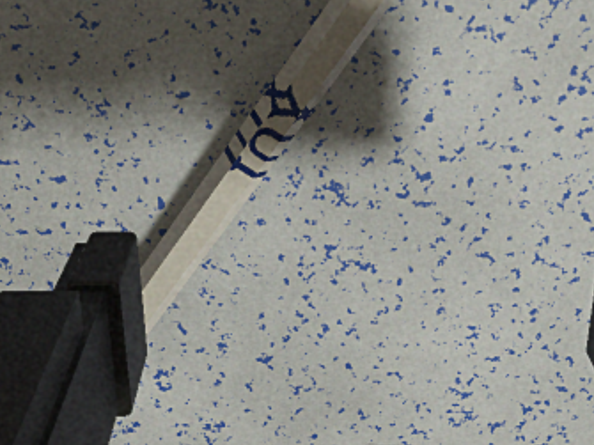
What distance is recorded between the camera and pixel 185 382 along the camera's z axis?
24.6 centimetres

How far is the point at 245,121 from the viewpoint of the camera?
20.7cm

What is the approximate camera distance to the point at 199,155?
21.7cm

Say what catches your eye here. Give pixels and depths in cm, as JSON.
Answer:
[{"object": "pencil", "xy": [295, 93], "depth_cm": 19.9}]

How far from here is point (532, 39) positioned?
20.3 cm

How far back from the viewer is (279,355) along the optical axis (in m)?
0.241
